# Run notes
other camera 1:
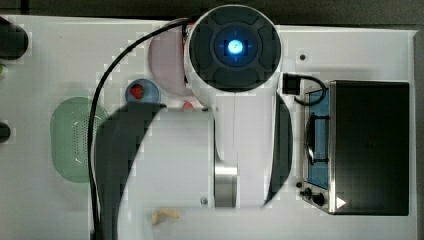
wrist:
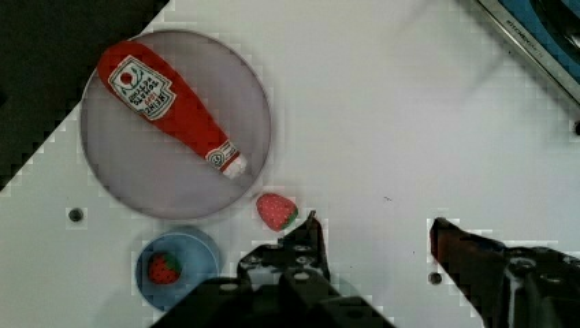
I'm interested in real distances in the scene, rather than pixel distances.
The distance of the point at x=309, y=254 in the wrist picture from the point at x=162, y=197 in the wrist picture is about forty-eight centimetres.
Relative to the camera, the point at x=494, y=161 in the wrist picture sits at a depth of fifty-eight centimetres.
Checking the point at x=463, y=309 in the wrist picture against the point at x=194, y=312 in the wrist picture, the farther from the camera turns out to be the point at x=463, y=309 in the wrist picture.
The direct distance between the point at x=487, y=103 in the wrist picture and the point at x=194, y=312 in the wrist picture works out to fifty-eight centimetres.
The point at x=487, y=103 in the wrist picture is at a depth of fifty-nine centimetres.
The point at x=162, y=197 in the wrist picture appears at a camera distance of fifty-seven centimetres.
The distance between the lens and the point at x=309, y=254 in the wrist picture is twelve centimetres.
